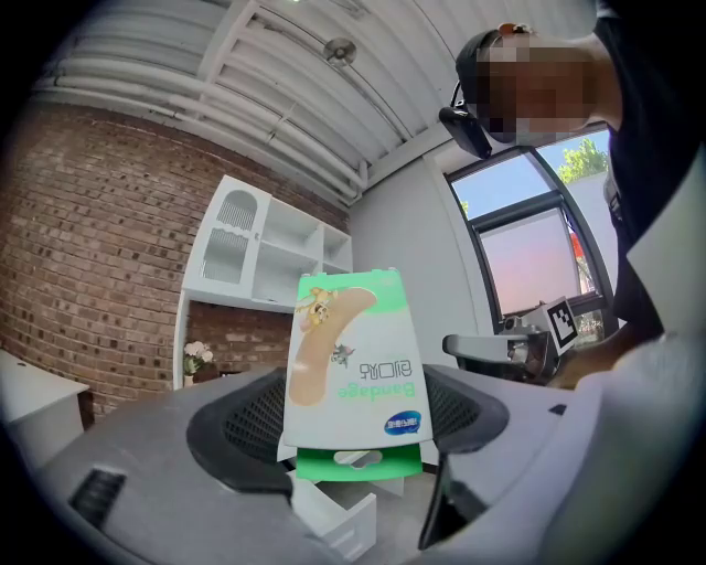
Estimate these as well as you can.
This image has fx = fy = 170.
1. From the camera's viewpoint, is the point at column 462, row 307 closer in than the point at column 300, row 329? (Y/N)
N
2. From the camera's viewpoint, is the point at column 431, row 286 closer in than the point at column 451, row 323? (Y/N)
N
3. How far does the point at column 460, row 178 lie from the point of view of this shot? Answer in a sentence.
From where the picture was taken, the point at column 460, row 178 is about 1438 mm away.
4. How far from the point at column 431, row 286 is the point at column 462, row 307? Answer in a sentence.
The real-world distance between the point at column 462, row 307 and the point at column 431, row 286 is approximately 261 mm.
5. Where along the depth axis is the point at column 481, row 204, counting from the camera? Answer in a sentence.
Seen from the camera, the point at column 481, row 204 lies at a depth of 1272 mm.
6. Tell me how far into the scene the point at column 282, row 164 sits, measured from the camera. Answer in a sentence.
The image puts the point at column 282, row 164 at a depth of 1364 mm.
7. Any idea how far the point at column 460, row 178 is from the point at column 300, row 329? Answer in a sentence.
Measured in 3D, the distance from the point at column 460, row 178 to the point at column 300, row 329 is 2115 mm.
